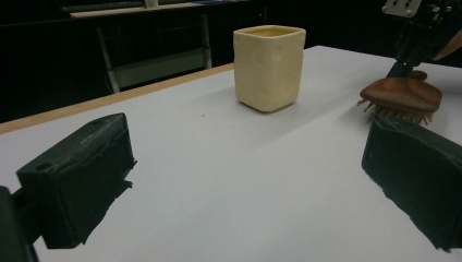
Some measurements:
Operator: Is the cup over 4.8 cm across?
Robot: Yes
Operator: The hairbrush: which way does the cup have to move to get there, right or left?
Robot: Right
